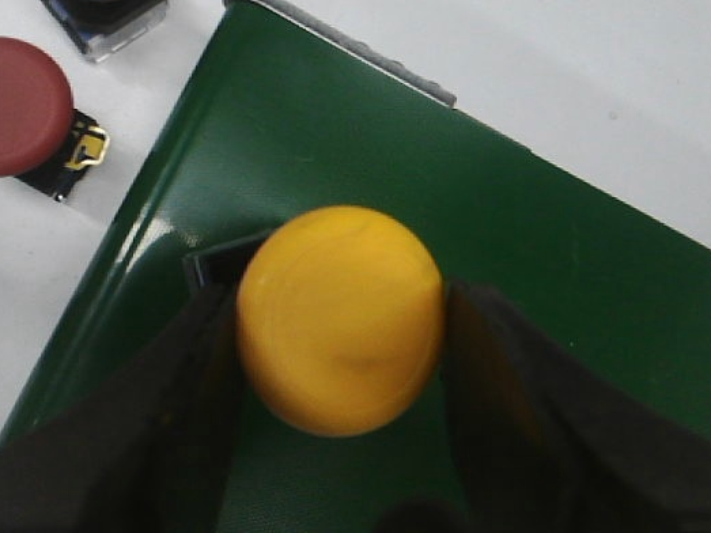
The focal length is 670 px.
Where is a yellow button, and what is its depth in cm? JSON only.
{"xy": [341, 321], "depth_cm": 11.9}
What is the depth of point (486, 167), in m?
0.22
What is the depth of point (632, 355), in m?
0.23
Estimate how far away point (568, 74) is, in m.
0.32
